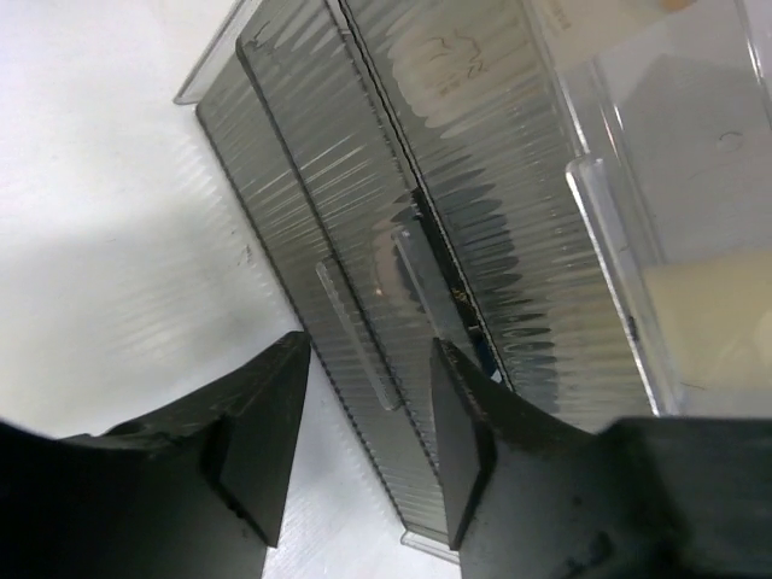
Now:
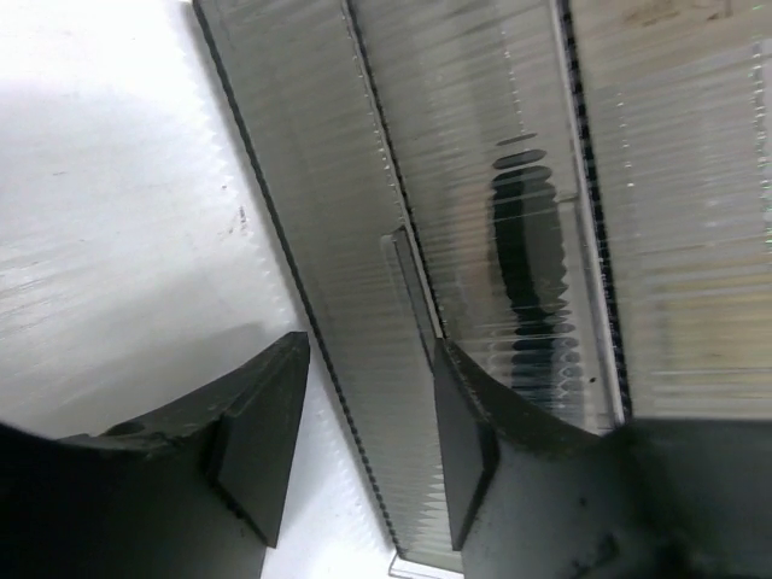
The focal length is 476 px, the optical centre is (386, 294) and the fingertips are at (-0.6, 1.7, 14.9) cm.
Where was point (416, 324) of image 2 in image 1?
[355, 331]
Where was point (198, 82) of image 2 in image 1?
[206, 164]
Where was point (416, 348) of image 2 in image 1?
[360, 349]
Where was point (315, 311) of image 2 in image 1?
[304, 321]
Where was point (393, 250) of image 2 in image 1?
[326, 273]
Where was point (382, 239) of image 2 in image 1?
[318, 265]
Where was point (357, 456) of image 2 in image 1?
[357, 437]
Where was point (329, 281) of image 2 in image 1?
[303, 298]
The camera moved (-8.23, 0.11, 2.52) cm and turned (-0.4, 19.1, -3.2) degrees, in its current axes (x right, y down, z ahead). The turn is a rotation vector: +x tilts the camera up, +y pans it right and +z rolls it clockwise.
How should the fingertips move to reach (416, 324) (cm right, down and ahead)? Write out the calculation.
In image 1: (355, 331)
Lens distortion: small
With the camera's turn undone = (355, 331) rotated by (0.4, -19.1, 3.2) degrees = (184, 324)
Shift in x = 184 − 416 = -232 px
Pixels from centre = 184 − 386 = -202 px
Depth = (focal length × move right − pixels from centre × move ahead) / shift = (476 × (-8.23) − (-202) × 2.52) / (-232) = (-3917.48 − (-509.04)) / (-232) = -3408.44 / (-232) = 14.7 cm
Right of the camera = (x − centre x) × depth / focal length = (416 − 386) × 14.7 / 476 = 0.9 cm
Down from the camera = (y − centre y) × depth / focal length = (324 − 294) × 14.7 / 476 = 0.9 cm
From the fingertips = (right, down, depth) − fingertips = (0.9, 0.9, 14.7) − (-0.6, 1.7, 14.9) = (1.5, -0.8, -0.2) cm
Between the fingers? yes
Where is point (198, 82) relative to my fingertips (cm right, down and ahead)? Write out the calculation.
In image 1: (206, 164)
Lens distortion: small
With the camera's turn undone = (206, 164) rotated by (0.4, -19.1, 3.2) degrees = (-1, 115)
Shift in x = -1 − 198 = -199 px
Pixels from centre = -1 − 386 = -387 px
Depth = (focal length × move right − pixels from centre × move ahead) / shift = (476 × (-8.23) − (-387) × 2.52) / (-199) = (-3917.48 − (-975.24)) / (-199) = -2942.24 / (-199) = 14.8 cm
Right of the camera = (x − centre x) × depth / focal length = (198 − 386) × 14.8 / 476 = -5.8 cm
Down from the camera = (y − centre y) × depth / focal length = (82 − 294) × 14.8 / 476 = -6.6 cm
From the fingertips = (right, down, depth) − fingertips = (-5.8, -6.6, 14.8) − (-0.6, 1.7, 14.9) = (-5.2, -8.3, -0.1) cm
Between the fingers? no
